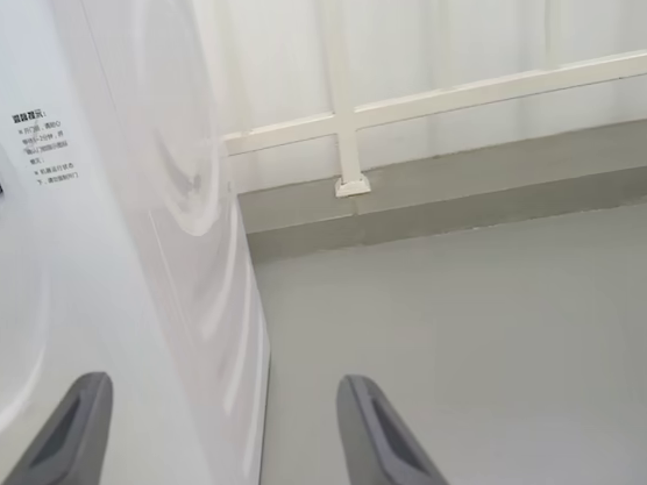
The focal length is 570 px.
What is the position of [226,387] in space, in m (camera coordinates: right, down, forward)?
(-0.102, 0.152, 0.585)

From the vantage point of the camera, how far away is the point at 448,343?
3.008 feet

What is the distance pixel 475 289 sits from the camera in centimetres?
105.9

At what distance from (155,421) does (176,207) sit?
7.50 inches

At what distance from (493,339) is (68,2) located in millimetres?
757

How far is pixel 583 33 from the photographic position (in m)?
1.34

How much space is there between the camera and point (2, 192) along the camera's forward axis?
378 millimetres

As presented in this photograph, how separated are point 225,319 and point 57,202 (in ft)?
0.97

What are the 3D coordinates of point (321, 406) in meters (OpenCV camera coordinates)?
(-0.002, 0.234, 0.811)

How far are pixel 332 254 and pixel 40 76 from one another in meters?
0.98

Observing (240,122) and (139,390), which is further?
(240,122)

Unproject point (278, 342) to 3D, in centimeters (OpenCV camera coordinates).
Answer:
(-7.9, 17.2, 98.5)

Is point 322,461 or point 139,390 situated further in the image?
point 322,461

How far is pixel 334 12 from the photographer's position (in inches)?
49.75

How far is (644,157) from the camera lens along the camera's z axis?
1269 millimetres

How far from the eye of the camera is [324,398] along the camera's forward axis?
0.83 meters

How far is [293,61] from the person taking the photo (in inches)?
52.74

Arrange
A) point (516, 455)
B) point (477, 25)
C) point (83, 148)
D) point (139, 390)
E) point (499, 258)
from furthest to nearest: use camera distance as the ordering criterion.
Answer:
point (477, 25) > point (499, 258) > point (516, 455) > point (139, 390) > point (83, 148)

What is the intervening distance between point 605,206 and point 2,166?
3.842ft

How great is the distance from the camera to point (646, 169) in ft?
4.06

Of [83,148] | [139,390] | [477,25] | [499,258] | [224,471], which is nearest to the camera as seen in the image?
[83,148]

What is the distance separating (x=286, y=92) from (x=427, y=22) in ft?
1.03

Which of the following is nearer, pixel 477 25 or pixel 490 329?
pixel 490 329
